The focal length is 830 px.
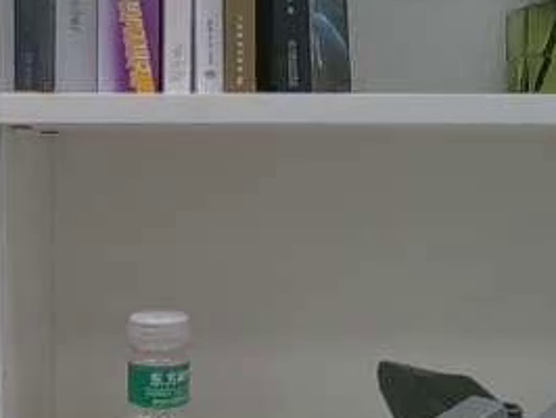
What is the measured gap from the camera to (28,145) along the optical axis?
56.8cm

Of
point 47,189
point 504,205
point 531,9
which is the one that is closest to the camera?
point 47,189

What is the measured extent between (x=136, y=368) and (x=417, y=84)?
0.371 meters

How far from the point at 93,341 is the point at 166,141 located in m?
0.190

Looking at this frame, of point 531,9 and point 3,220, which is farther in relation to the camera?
point 531,9

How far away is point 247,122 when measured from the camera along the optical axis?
1.601 ft

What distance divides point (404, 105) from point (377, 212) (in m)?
0.254

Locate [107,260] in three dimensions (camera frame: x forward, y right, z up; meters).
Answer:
(0.717, -0.151, -0.046)

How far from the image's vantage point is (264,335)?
0.740 m

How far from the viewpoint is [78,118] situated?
471mm

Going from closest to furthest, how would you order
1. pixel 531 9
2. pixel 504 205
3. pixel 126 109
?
pixel 126 109 < pixel 531 9 < pixel 504 205

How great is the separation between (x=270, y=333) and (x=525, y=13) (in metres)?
0.344

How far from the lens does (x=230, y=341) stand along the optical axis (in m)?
0.737

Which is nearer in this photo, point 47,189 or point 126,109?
point 126,109

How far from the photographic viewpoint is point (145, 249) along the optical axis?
0.721 metres

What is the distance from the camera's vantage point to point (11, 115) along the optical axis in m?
0.469

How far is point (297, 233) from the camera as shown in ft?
2.423

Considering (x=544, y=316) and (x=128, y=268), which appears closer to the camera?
(x=128, y=268)

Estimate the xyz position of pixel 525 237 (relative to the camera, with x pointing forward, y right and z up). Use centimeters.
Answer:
(76.6, 21.4, -2.5)

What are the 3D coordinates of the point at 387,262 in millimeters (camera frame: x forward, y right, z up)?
(751, 94, -47)

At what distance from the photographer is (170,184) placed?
72.0 centimetres

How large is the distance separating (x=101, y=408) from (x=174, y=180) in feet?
0.701

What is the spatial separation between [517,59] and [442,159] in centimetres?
10.4
